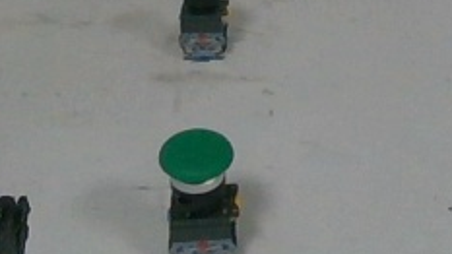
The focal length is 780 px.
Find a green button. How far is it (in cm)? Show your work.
Pixel: (196, 154)
Edges: (165, 171), (228, 139)
Size in pixels = √((228 - 165)² + (171 - 139)²) = 71 px
Physical size ≈ 3.6 cm
Depth = focal length × physical size / size in pixels = 780 × 3.6 / 71 = 39.5 cm
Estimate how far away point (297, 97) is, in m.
0.56
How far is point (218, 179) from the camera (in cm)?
38.6
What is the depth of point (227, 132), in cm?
52.5
